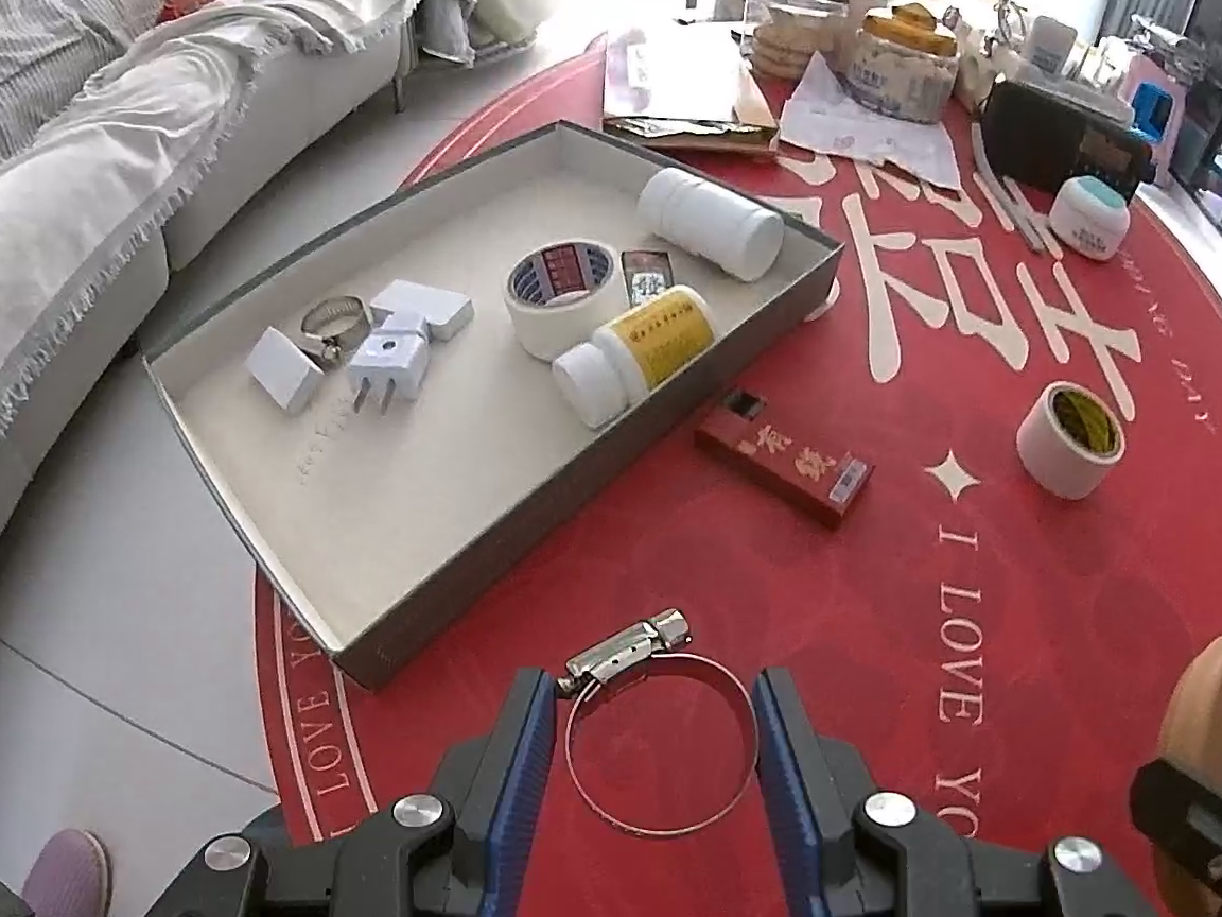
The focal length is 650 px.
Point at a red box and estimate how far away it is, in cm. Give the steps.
Location: (783, 457)
Edge pixels: (712, 409), (854, 500)
Apparent size = sqrt((854 - 712)**2 + (500 - 409)**2) = 169 px
Actual size ~ 6.7 cm
Distance from the camera = focal length * actual size / apparent size = 650 * 6.7 / 169 = 25.8 cm
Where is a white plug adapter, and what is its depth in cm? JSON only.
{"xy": [387, 363], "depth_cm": 25.0}
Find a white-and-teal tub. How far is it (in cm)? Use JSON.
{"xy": [1090, 217], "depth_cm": 35.6}
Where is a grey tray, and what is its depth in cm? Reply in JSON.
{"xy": [370, 639], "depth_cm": 17.8}
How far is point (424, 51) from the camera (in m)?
1.23
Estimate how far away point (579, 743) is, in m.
0.20
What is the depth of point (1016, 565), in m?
0.24
